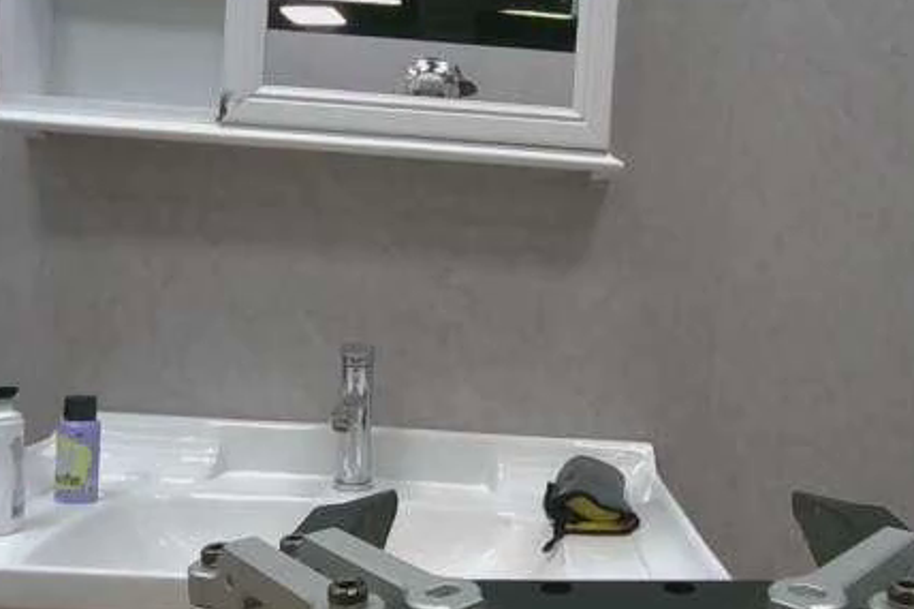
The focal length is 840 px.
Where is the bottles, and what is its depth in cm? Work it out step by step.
Location: (1, 462)
Endpoints: (0, 387), (0, 535)
Span in pixels = 535 - 387 = 148 px
Actual span: about 15.0 cm
Distance = focal length * actual span / span in pixels = 840 * 15.0 / 148 = 85.1 cm
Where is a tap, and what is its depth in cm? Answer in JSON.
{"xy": [355, 407], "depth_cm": 108.0}
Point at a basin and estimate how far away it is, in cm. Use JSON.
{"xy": [206, 513], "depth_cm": 103.3}
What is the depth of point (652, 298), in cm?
118.3
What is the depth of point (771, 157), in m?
1.180
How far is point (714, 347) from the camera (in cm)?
119.2
